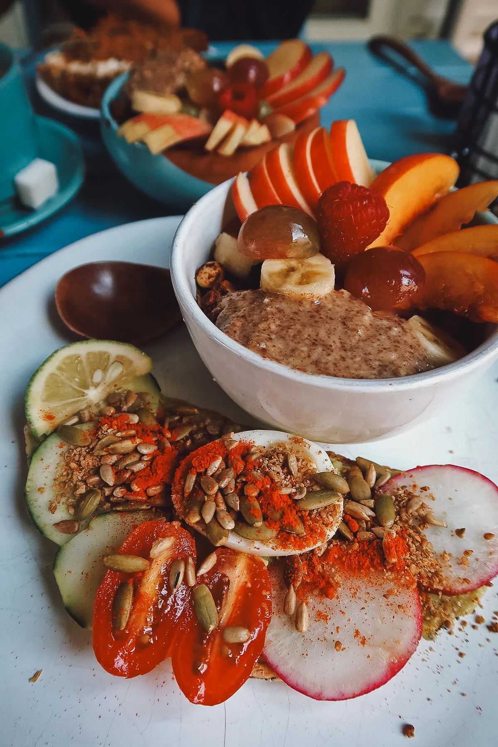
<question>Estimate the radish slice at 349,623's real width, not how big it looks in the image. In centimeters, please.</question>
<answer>4 cm</answer>
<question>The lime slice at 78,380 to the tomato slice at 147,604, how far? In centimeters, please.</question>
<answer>8 cm</answer>
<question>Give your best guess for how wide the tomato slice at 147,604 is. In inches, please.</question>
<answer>1 in</answer>
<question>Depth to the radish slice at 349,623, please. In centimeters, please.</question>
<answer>18 cm</answer>
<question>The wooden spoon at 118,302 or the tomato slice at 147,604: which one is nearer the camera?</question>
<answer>The tomato slice</answer>
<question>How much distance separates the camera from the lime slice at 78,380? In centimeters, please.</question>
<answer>22 cm</answer>
